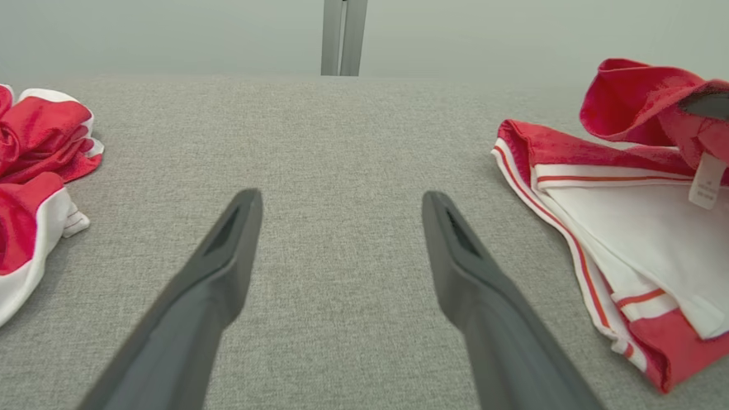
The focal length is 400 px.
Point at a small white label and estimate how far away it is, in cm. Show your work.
Location: (706, 183)
Edge pixels: (698, 206), (715, 158)
Span in pixels = sqrt((715 - 698)^2 + (206 - 158)^2) = 51 px
Real span ≈ 3.1 cm
Distance = focal length * real span / span in pixels = 400 * 3.1 / 51 = 24.3 cm
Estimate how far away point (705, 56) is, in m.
0.877
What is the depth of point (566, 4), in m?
0.768
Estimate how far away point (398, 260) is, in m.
0.235
